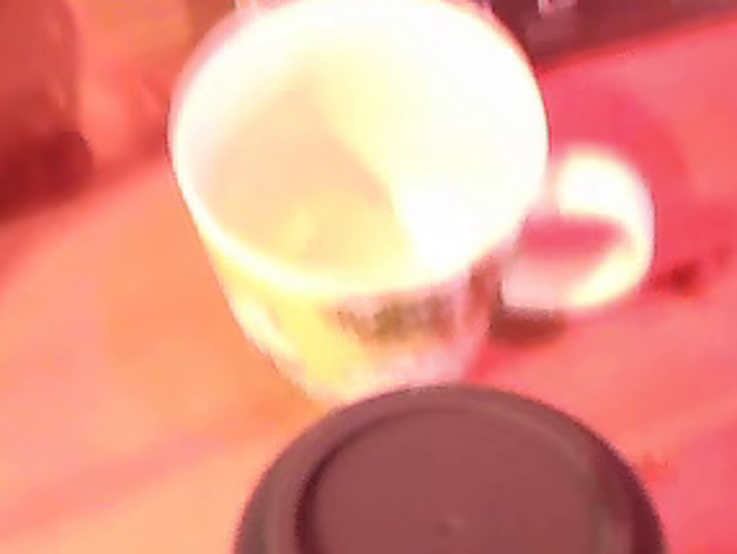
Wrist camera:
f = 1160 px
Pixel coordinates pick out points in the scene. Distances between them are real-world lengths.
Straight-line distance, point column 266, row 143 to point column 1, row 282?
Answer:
9.4 cm
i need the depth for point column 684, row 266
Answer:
32.8 cm
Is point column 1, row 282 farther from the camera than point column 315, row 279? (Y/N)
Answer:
Y
